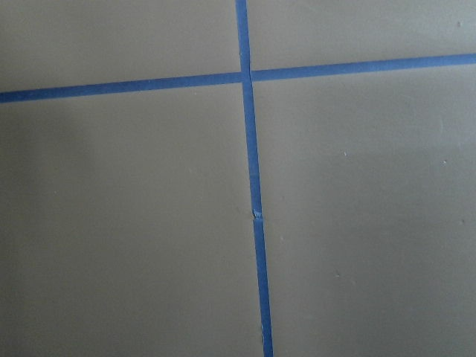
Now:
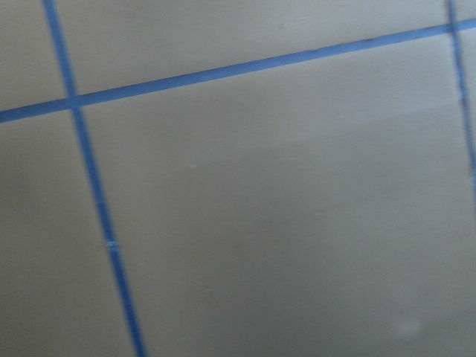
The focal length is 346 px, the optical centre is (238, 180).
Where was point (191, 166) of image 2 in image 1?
[342, 153]
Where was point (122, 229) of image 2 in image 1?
[268, 202]
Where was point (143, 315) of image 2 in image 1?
[273, 285]
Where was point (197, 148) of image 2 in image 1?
[351, 136]
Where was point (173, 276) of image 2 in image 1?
[307, 255]
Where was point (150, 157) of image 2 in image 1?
[306, 138]
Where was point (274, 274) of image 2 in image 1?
[402, 271]
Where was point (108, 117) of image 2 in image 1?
[274, 96]
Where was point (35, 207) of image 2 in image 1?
[197, 170]
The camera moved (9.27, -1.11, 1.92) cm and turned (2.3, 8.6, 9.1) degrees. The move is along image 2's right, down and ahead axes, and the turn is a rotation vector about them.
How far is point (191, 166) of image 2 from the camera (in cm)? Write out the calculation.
Same point in image 1: (342, 153)
Lens distortion: small
With the camera's turn undone = (342, 153) rotated by (-2.3, -8.6, -9.1) degrees = (283, 156)
Disparity in x = 283 - 191 = 92 px
Pixels from centre = 283 - 238 = 45 px
Depth = (focal length * move right - pixels from centre * move ahead) / disparity = (346 * 9.27 - 45 * 1.92) / 92 = (3207.42 - 86.4) / 92 = 3121.02 / 92 = 33.9 cm
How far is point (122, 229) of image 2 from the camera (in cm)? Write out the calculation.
Same point in image 1: (268, 202)
Lens distortion: small
With the camera's turn undone = (268, 202) rotated by (-2.3, -8.6, -9.1) degrees = (220, 215)
Disparity in x = 220 - 122 = 98 px
Pixels from centre = 220 - 238 = -18 px
Depth = (focal length * move right - pixels from centre * move ahead) / disparity = (346 * 9.27 - (-18) * 1.92) / 98 = (3207.42 - (-34.56)) / 98 = 3241.98 / 98 = 33.1 cm
